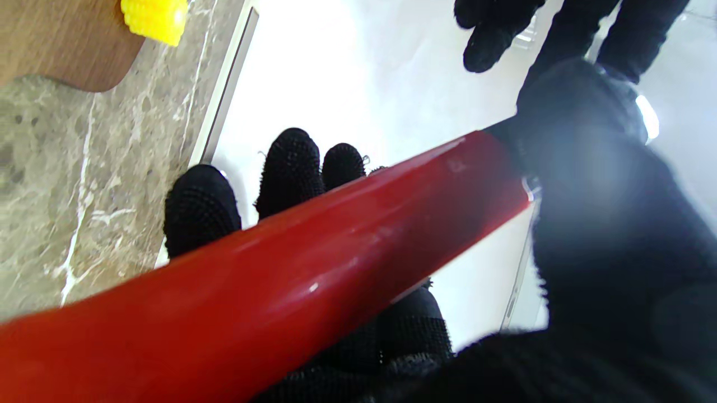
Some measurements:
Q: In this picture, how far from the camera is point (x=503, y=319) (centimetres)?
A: Estimated at 62.9 centimetres.
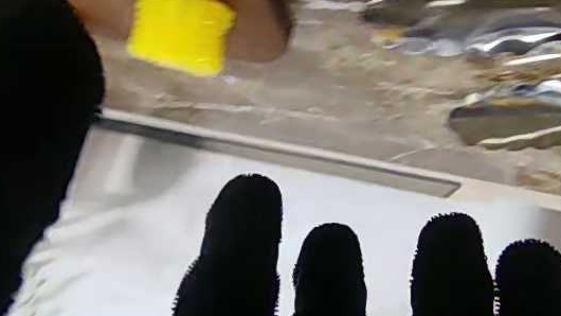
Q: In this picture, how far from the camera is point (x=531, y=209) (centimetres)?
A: Estimated at 55.6 centimetres.
